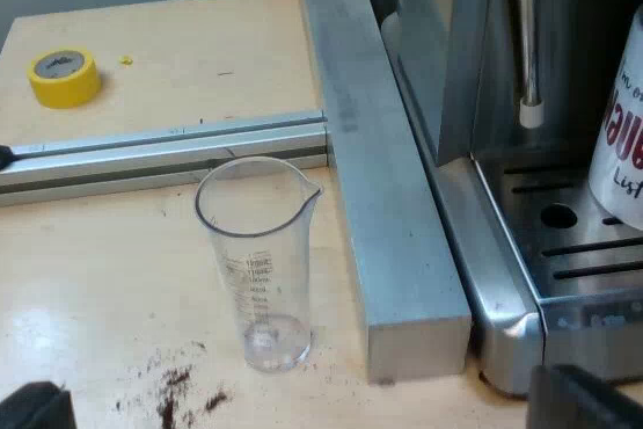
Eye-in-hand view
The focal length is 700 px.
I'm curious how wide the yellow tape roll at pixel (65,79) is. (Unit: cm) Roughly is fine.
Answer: Something like 5 cm.
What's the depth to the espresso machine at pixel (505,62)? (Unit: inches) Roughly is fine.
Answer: It's roughly 15 in from the lens.
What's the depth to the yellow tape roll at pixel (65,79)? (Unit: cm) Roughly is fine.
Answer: Somewhere near 59 cm.
